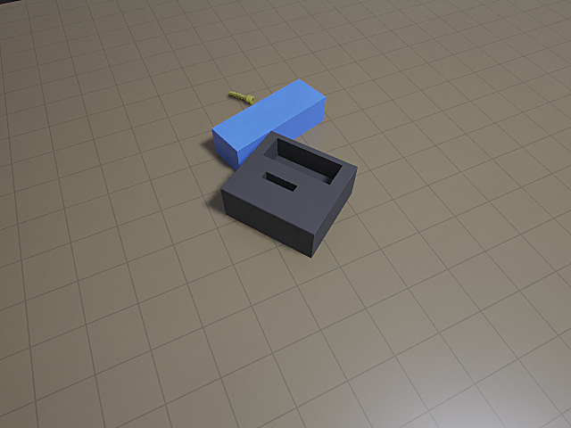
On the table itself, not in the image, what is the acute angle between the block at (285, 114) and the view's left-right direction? 42°
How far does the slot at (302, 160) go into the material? 2 centimeters
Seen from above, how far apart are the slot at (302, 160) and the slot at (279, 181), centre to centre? 3 centimeters
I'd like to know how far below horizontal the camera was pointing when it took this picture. 55°
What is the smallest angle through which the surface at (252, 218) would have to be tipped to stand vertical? 0°
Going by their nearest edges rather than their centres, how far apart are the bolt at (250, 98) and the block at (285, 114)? 3 centimeters
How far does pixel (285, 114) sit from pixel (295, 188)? 9 centimeters
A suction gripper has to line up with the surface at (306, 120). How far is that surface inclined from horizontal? 90°
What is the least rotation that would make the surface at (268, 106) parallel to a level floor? 0°
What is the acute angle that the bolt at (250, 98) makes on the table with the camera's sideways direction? 25°
